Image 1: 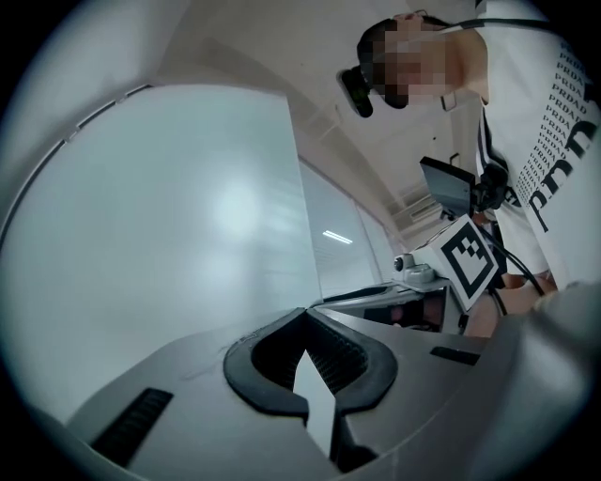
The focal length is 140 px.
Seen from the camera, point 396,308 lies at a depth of 10 centimeters.
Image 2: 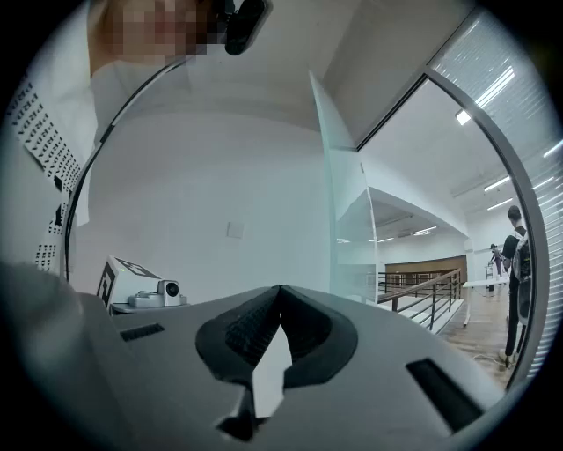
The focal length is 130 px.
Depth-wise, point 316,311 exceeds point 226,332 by 2 centimeters.
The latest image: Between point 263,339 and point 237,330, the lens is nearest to point 237,330.
